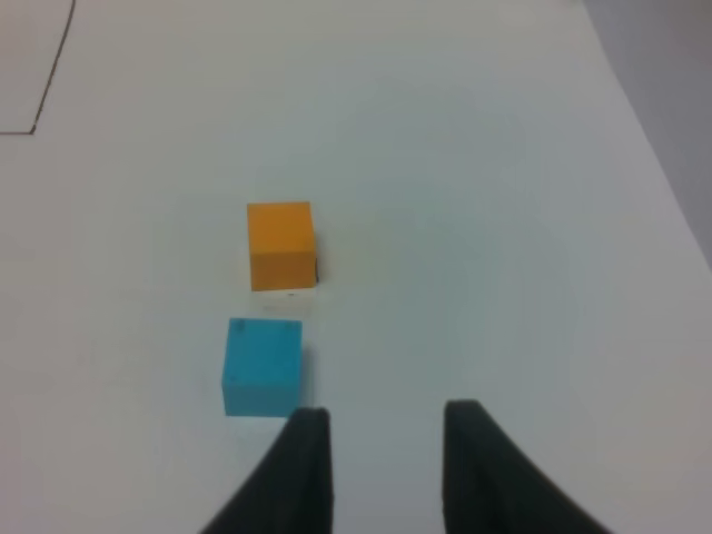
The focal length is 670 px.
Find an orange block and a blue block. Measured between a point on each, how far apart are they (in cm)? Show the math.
Orange block: at (283, 241), depth ≈ 40.6 cm
Blue block: at (263, 353), depth ≈ 36.2 cm
Gap in the image plane ≈ 6.2 cm
Depth gap = 40.6 − 36.2 = 4.4 cm
Total distance = √(gap in the image plane² + depth gap²) = √(6.2² + 4.4²) = 7.6 cm
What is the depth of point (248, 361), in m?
0.36
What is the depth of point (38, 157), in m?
0.49
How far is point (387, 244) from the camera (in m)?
0.46
